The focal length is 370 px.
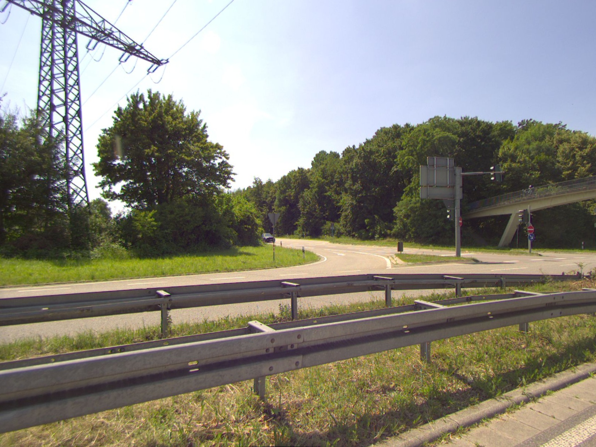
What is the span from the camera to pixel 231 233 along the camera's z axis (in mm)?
29555

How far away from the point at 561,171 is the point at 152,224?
2186 inches

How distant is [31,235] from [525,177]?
2203 inches

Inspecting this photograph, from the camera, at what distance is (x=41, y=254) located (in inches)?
693

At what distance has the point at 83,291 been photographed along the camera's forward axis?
9829 mm

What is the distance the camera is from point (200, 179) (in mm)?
25876

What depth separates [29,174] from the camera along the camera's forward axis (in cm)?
2012

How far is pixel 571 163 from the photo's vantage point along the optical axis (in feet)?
172

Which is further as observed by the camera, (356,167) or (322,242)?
(356,167)

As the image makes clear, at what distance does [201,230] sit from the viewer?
25.3m

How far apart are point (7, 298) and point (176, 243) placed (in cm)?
1444

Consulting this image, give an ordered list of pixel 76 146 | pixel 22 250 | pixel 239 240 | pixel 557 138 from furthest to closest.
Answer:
pixel 557 138, pixel 239 240, pixel 76 146, pixel 22 250

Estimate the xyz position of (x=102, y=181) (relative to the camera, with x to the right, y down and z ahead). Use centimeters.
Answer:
(-1513, -310, 2766)

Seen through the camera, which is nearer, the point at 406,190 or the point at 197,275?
the point at 197,275

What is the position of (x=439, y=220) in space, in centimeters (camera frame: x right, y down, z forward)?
(1976, -44, 5246)

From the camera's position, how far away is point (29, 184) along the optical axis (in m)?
19.1

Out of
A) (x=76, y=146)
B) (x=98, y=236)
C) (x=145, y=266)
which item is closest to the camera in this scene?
(x=145, y=266)

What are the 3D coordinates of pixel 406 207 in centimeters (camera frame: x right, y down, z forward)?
(1613, -234, 5567)

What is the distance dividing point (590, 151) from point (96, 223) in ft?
199

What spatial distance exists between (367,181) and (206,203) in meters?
44.7

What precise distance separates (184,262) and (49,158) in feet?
34.3

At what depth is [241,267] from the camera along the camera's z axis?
17807 mm

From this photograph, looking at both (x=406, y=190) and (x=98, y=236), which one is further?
(x=406, y=190)
